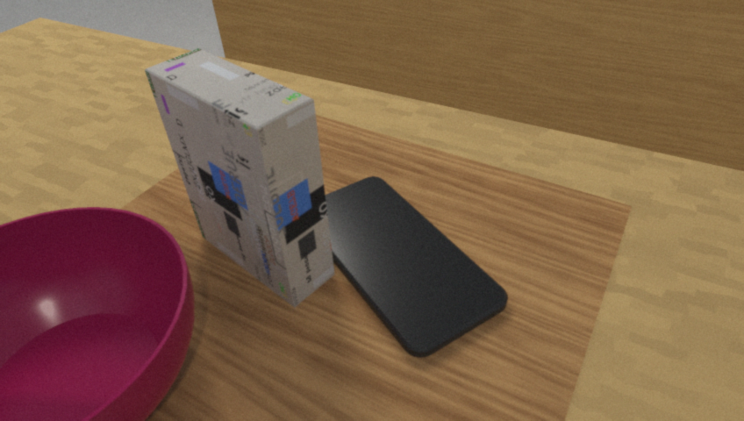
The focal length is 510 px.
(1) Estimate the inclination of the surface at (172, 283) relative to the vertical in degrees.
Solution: ~29 degrees
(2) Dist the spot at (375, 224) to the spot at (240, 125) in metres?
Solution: ~0.133 m
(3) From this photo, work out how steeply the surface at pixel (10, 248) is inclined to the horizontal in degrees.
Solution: ~83 degrees
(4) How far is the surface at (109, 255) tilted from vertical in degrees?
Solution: ~24 degrees
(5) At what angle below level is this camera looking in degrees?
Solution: ~41 degrees
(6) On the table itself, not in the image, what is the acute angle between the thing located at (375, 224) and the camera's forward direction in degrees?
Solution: ~31 degrees
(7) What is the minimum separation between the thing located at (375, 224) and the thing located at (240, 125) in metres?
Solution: ~0.004 m
